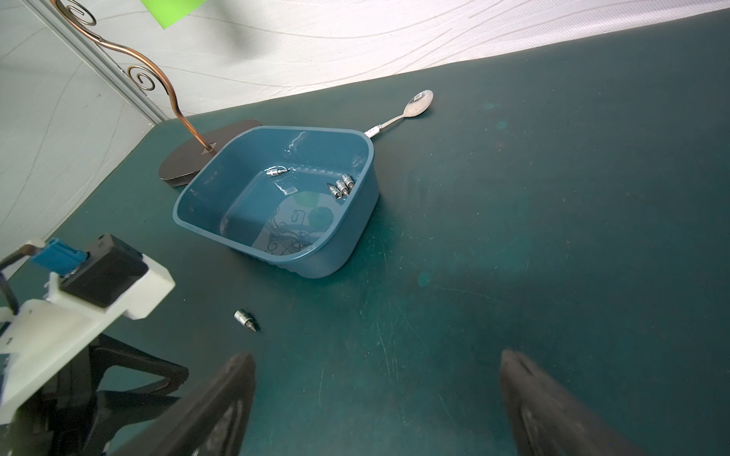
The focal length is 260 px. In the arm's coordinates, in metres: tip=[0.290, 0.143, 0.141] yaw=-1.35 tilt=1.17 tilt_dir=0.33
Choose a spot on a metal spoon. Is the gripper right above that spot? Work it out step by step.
Metal spoon: at (419, 103)
Going straight down, the gripper lands at: (416, 412)
Error right in the image: about 0.049 m
Error up in the image: about 0.366 m
Image right, in the arm's axes = (cos(yaw), sin(yaw)) = (cos(-1.35), sin(-1.35)) = (0.219, -0.976)
Image up, in the arm's axes = (-sin(yaw), cos(yaw)) = (0.976, 0.219)
Move = error right * image right + error up * image up = 0.049 * (0.219, -0.976) + 0.366 * (0.976, 0.219) = (0.368, 0.032) m
Target = tip + move = (0.290, 0.143) + (0.368, 0.032) = (0.658, 0.175) m
Distance to move = sqrt(0.368^2 + 0.032^2) = 0.369 m
Lined up (within 0.02 m)? 0.369 >= 0.02, so no
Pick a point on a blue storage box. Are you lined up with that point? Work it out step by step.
Blue storage box: at (280, 217)
Going straight down, the gripper lands at: (416, 412)
Error right in the image: about -0.160 m
Error up in the image: about 0.208 m
Image right, in the arm's axes = (cos(yaw), sin(yaw)) = (cos(-1.35), sin(-1.35)) = (0.219, -0.976)
Image up, in the arm's axes = (-sin(yaw), cos(yaw)) = (0.976, 0.219)
Move = error right * image right + error up * image up = -0.160 * (0.219, -0.976) + 0.208 * (0.976, 0.219) = (0.168, 0.202) m
Target = tip + move = (0.290, 0.143) + (0.168, 0.202) = (0.458, 0.345) m
Distance to move = sqrt(0.168^2 + 0.202^2) = 0.263 m
Lined up (within 0.02 m)? 0.263 >= 0.02, so no
